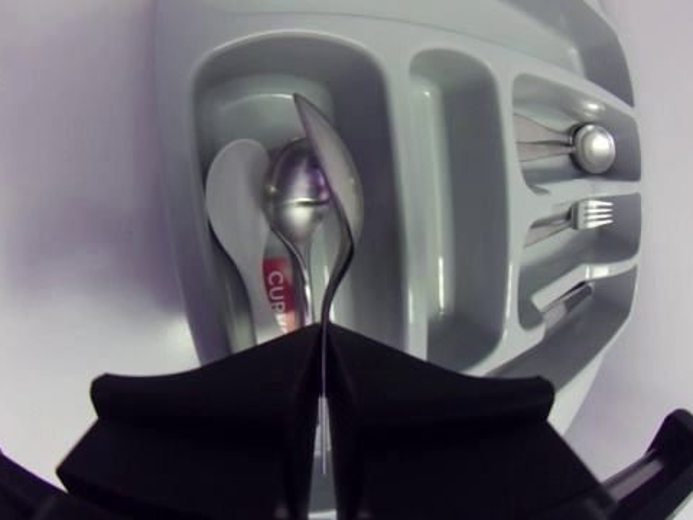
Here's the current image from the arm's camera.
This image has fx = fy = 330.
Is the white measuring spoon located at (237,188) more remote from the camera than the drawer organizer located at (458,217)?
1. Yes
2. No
2
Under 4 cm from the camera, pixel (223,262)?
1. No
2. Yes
1
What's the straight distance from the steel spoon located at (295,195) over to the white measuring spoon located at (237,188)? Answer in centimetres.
2.0 cm.
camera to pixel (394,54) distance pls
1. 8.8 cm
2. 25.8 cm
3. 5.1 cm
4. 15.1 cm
1
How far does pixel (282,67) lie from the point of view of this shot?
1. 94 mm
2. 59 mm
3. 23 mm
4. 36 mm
1
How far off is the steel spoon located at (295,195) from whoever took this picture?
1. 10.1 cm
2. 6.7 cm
1
